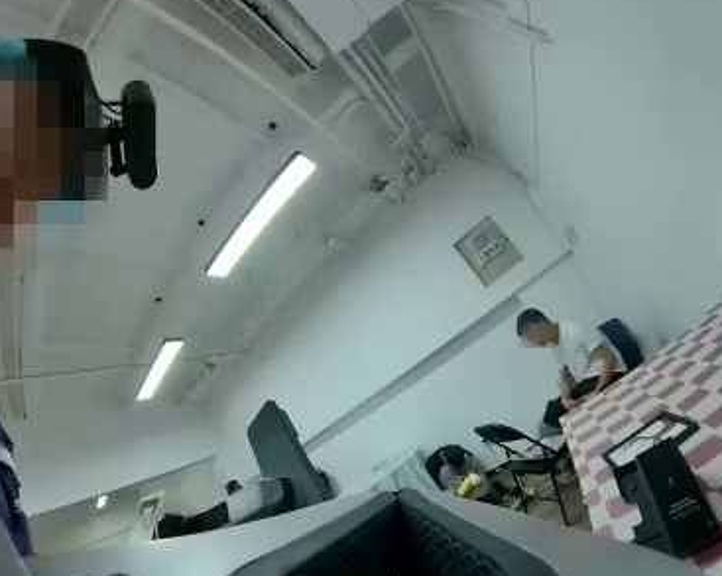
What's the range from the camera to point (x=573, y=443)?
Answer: 26.5 in
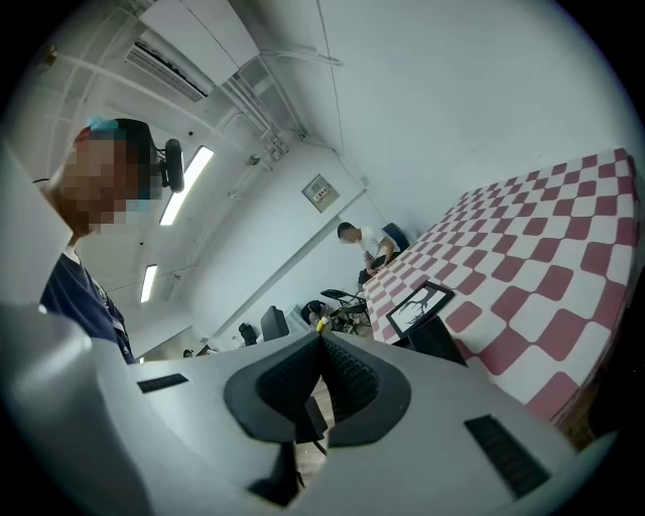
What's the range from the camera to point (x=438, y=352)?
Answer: 7.7 in
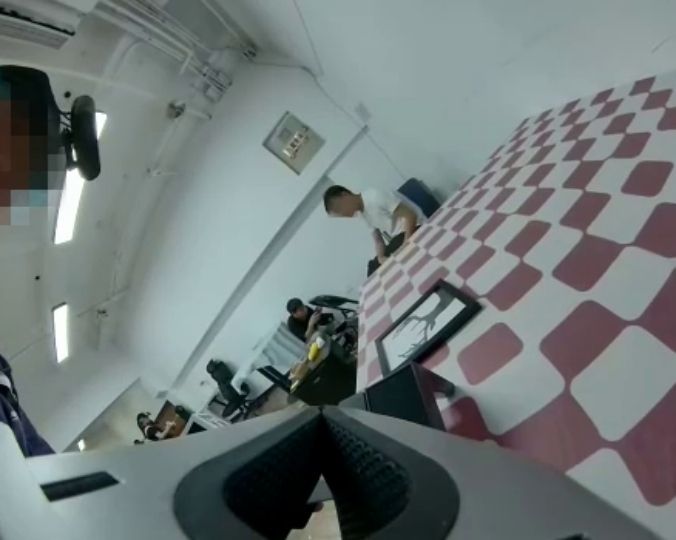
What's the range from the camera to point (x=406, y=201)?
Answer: 66.1 in
